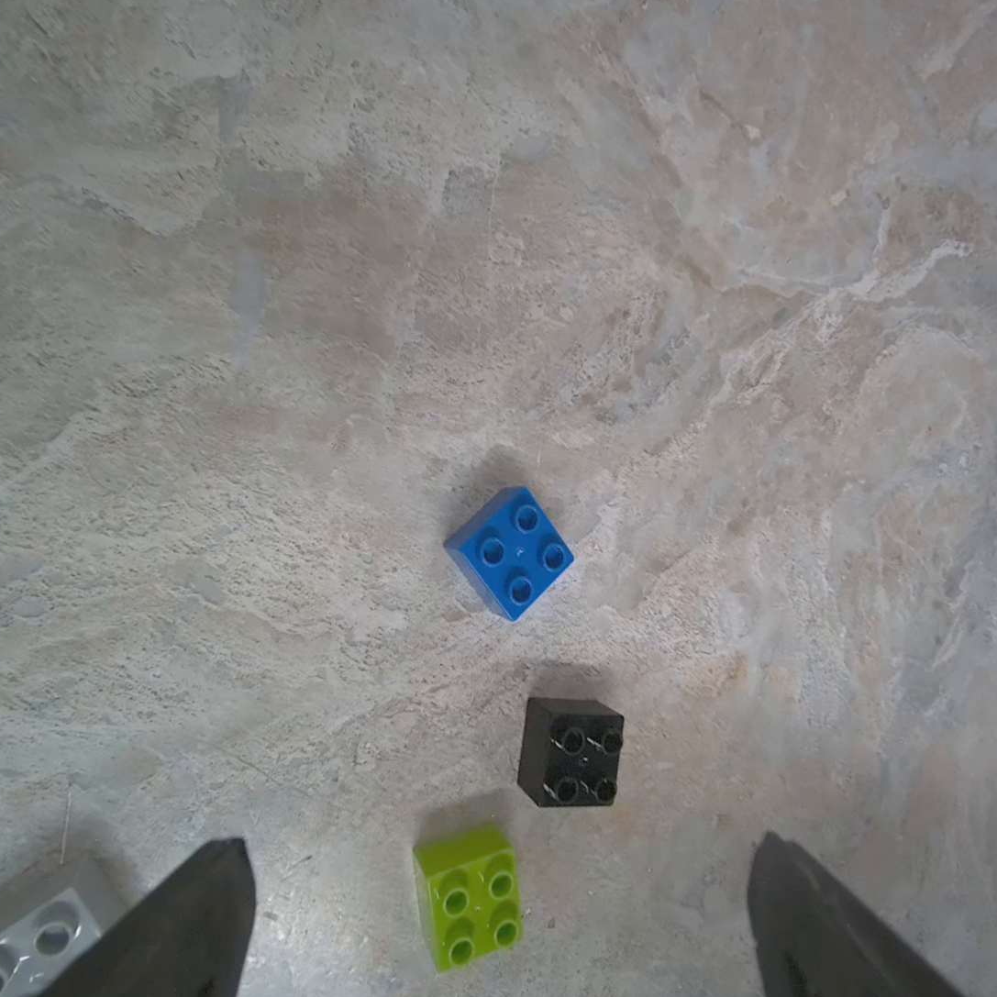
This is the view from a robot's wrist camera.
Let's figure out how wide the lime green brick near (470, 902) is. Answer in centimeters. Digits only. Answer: 3.3
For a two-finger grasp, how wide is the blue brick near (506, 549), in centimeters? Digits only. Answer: 3.3
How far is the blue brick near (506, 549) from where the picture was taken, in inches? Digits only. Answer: 8.0
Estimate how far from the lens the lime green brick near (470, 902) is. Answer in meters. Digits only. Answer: 0.202
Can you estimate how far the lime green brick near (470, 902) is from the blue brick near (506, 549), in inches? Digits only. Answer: 4.3
